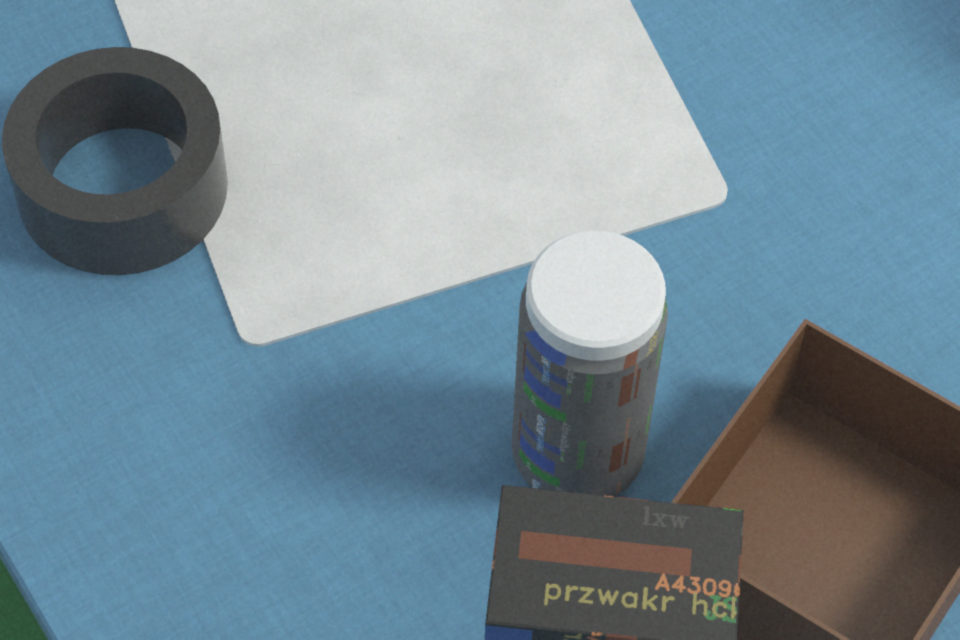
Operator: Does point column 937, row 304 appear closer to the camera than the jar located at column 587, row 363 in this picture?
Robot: No.
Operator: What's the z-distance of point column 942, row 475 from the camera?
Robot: 108.1 cm.
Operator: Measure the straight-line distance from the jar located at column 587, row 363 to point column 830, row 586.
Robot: 18.3 cm.
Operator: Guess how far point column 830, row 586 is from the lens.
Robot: 105.6 cm.
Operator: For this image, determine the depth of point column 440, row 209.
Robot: 116.5 cm.
